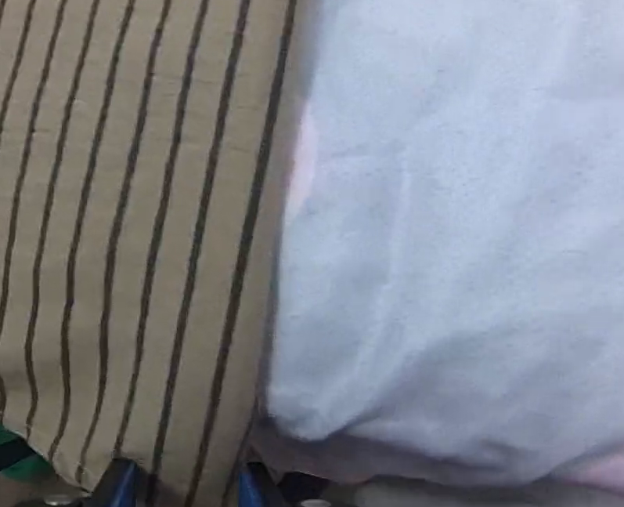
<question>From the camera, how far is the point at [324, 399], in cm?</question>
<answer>13.7cm</answer>
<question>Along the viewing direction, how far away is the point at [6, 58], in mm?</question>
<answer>143mm</answer>
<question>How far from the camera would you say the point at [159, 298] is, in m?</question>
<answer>0.139m</answer>
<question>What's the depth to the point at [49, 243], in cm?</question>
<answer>14.3cm</answer>
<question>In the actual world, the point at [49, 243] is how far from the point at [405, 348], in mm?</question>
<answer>93mm</answer>
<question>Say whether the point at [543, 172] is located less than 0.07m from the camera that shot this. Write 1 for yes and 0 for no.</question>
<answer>0</answer>
